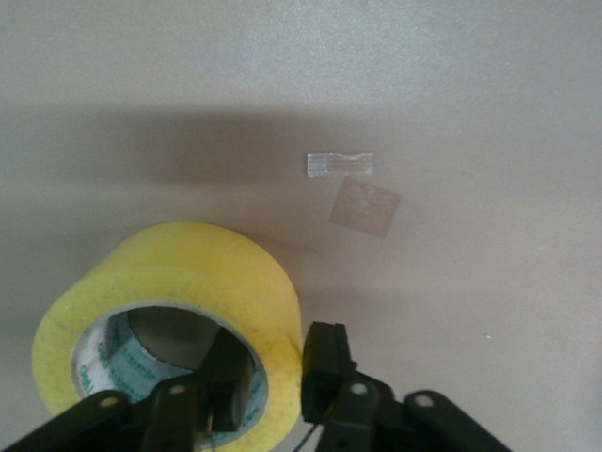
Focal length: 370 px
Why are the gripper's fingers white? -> They aren't white; they're black.
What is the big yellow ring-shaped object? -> It is a roll of tape.
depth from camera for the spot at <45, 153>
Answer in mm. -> 163 millimeters
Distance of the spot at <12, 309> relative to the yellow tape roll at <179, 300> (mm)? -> 126 millimeters
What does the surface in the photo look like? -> It is a plain, smooth, greyish-beige surface with soft shadows on it.
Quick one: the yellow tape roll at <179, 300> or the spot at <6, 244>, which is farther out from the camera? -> the spot at <6, 244>
